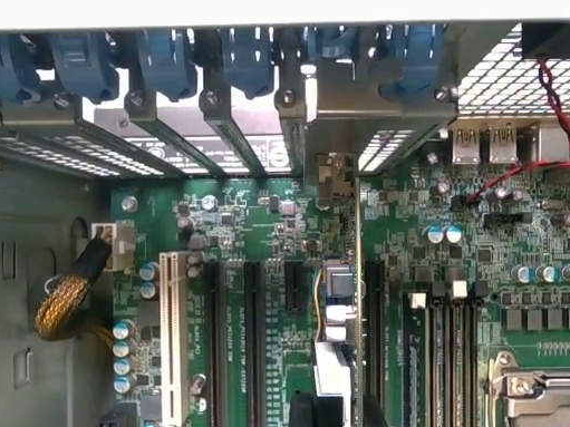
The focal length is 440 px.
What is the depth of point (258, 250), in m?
0.228
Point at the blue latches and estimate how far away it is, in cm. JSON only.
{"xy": [167, 60], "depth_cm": 10.3}
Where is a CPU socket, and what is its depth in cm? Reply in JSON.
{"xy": [564, 418], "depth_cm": 22.3}
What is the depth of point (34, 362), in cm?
17.6
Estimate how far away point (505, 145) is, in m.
0.210
